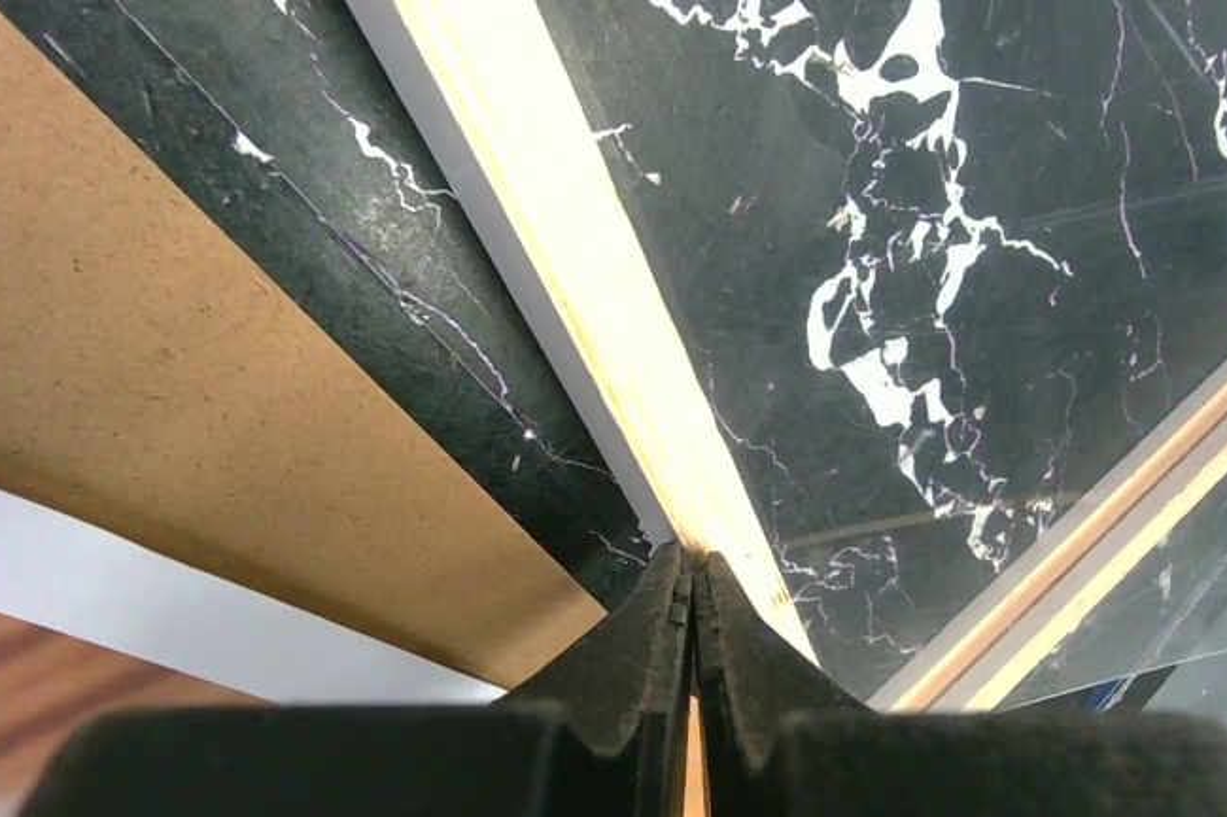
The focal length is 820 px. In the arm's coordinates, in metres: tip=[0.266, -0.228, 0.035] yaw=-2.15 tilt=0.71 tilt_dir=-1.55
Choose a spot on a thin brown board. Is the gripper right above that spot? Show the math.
Thin brown board: pixel (142, 396)
Going straight down, the gripper lands at: (653, 527)
Error right in the picture ≈ -0.072 m
Error up in the picture ≈ 0.046 m
Picture right, in the arm's axes = (cos(yaw), sin(yaw)) = (cos(-2.15), sin(-2.15)) = (-0.547, -0.837)
Picture up, in the arm's axes = (-sin(yaw), cos(yaw)) = (0.837, -0.547)
Move = error right × picture right + error up × picture up = -0.072 × (-0.547, -0.837) + 0.046 × (0.837, -0.547) = (0.078, 0.035) m
Goal = tip + move = (0.266, -0.228) + (0.078, 0.035) = (0.344, -0.193) m
Distance to move = √(0.078² + 0.035²) = 0.085 m
Lined up (within 0.02 m)? 0.085 ≥ 0.02, so no
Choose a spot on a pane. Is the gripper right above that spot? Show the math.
Pane: pixel (982, 207)
Going straight down, the gripper lands at: (653, 527)
Error right in the picture ≈ 0.091 m
Error up in the picture ≈ 0.050 m
Picture right, in the arm's axes = (cos(yaw), sin(yaw)) = (cos(-2.15), sin(-2.15)) = (-0.547, -0.837)
Picture up, in the arm's axes = (-sin(yaw), cos(yaw)) = (0.837, -0.547)
Move = error right × picture right + error up × picture up = 0.091 × (-0.547, -0.837) + 0.050 × (0.837, -0.547) = (-0.008, -0.104) m
Goal = tip + move = (0.266, -0.228) + (-0.008, -0.104) = (0.258, -0.332) m
Distance to move = √((-0.008)² + (-0.104)²) = 0.104 m
Lined up (within 0.02 m)? 0.104 ≥ 0.02, so no
